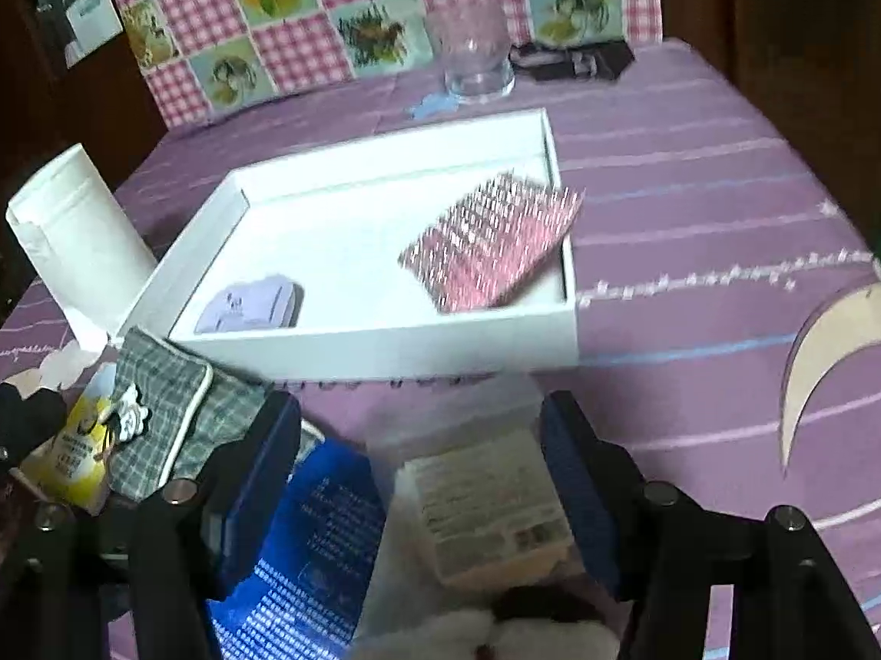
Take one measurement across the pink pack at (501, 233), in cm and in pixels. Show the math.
Physical size: about 7.7 cm
Opposite edges: (431, 299), (554, 186)
Size in the image = sqrt((554 - 431)^2 + (299 - 186)^2) = 167 px
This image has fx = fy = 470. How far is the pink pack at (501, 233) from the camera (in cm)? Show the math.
Depth = focal length * physical size / size in the image = 470 * 7.7 / 167 = 21.7 cm
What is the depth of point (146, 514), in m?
0.07
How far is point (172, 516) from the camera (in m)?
0.07
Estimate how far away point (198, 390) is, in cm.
19.0
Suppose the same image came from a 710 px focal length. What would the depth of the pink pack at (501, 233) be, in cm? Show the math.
Depth = focal length * physical size / size in the image = 710 * 7.7 / 167 = 32.7 cm
